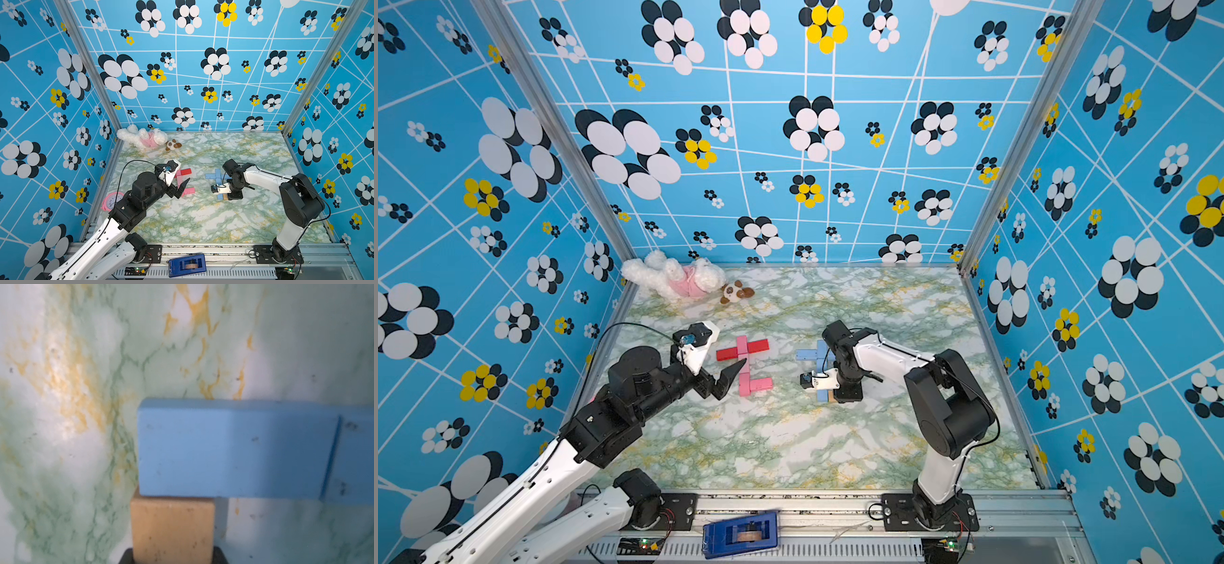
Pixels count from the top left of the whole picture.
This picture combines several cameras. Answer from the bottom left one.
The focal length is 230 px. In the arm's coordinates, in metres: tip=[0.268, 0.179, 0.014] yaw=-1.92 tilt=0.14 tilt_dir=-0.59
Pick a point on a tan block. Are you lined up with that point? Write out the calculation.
Tan block: pixel (173, 542)
Where the gripper would land: (165, 561)
Error right in the picture ≈ 0.002 m
Error up in the picture ≈ 0.017 m
Picture right, in the arm's axes = (cos(yaw), sin(yaw)) = (cos(-1.92), sin(-1.92)) = (-0.342, -0.940)
Picture up, in the arm's axes = (-sin(yaw), cos(yaw)) = (0.940, -0.342)
Move = error right · picture right + error up · picture up = 0.002 · (-0.342, -0.940) + 0.017 · (0.940, -0.342) = (0.015, -0.008) m
Target = tip + move = (0.268, 0.179) + (0.015, -0.008) = (0.283, 0.171) m
Distance to move = √(0.015² + (-0.008)²) = 0.017 m
Lined up (within 0.02 m)? 0.017 < 0.02, so yes
